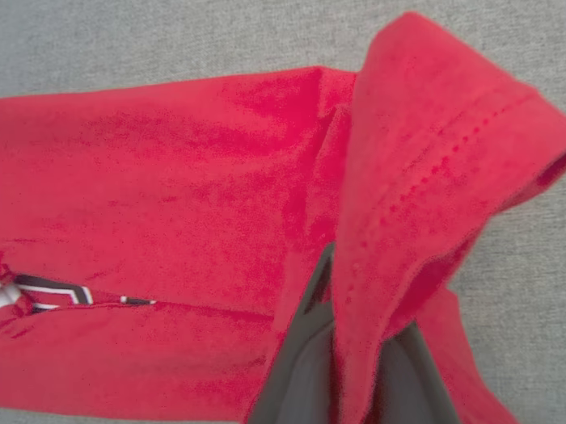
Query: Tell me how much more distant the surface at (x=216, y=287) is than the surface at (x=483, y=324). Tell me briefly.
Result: Estimated 2.9 cm.
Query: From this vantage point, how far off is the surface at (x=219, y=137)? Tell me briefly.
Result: Roughly 17.0 cm from the viewpoint.
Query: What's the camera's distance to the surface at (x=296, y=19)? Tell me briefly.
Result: 17.7 cm, roughly.
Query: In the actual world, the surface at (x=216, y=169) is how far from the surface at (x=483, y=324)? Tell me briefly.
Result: I'd say 12.1 cm.
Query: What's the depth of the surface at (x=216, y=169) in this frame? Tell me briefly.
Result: Somewhere near 17.1 cm.
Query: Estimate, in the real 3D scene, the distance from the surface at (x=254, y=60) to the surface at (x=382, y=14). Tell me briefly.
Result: Around 5.9 cm.
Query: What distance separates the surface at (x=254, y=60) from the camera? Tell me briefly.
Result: The camera is 18.1 cm from the surface at (x=254, y=60).
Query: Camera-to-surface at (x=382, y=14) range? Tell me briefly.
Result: Maybe 16.3 cm.
